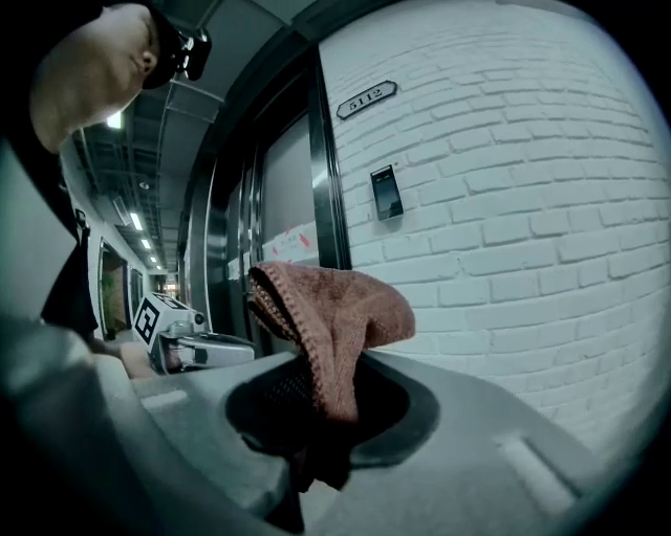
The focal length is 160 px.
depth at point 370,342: 4 inches
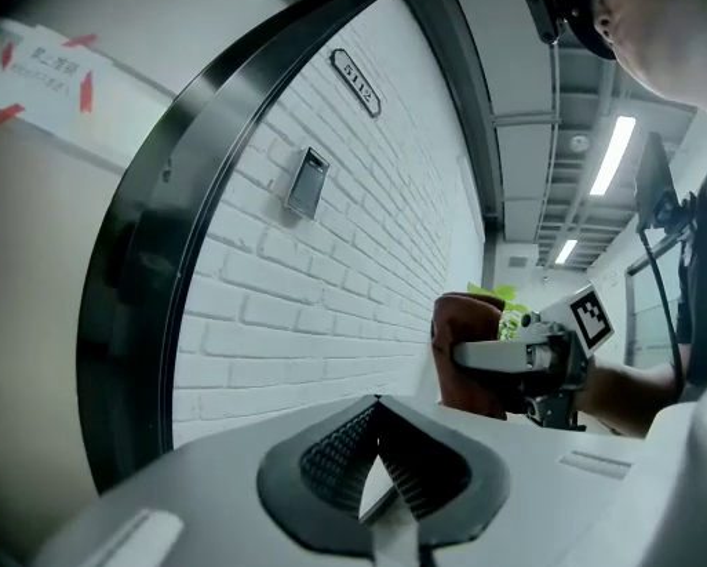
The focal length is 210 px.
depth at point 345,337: 24 inches
